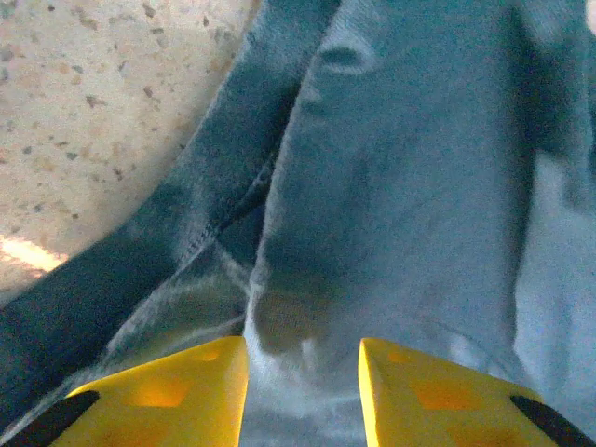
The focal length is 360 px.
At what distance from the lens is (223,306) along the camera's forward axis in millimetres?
95

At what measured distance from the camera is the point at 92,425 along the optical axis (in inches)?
2.17

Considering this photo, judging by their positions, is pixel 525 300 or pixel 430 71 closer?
pixel 430 71

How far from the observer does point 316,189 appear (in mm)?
93

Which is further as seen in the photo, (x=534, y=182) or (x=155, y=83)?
(x=534, y=182)

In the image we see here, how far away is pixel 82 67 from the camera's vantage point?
0.265 ft

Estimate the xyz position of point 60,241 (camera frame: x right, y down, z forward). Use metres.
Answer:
(-0.061, 0.005, 0.092)

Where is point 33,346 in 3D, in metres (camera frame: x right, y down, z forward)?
(-0.070, 0.033, 0.095)

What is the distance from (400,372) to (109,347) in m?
0.07

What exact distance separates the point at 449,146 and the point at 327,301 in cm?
5.7

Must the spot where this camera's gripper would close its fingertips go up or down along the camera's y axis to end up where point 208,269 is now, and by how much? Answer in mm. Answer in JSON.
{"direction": "up", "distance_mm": 23}

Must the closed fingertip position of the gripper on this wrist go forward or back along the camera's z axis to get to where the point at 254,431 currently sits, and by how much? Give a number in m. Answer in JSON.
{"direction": "forward", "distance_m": 0.026}

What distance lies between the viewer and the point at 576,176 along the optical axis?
10.6 centimetres

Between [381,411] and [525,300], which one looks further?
[525,300]

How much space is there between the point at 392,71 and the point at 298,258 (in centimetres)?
5.4

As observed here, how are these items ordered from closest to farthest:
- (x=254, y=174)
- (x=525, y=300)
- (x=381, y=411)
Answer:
(x=381, y=411) < (x=254, y=174) < (x=525, y=300)

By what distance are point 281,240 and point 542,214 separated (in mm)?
84

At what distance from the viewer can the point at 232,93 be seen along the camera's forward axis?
3.45 inches

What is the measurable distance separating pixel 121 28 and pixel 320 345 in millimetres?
99

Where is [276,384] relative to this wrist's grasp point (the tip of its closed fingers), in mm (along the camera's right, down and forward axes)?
(-8, 15, 18)

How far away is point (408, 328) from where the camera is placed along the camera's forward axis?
0.12 meters

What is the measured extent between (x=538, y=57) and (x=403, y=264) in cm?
6.8

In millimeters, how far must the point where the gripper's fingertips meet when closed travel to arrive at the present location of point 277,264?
25

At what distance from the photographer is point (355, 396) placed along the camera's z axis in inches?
4.86

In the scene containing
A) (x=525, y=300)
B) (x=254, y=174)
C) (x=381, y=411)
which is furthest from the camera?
(x=525, y=300)

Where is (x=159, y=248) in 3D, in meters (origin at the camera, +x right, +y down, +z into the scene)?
(-0.036, 0.007, 0.095)

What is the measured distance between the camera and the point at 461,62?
0.318 ft
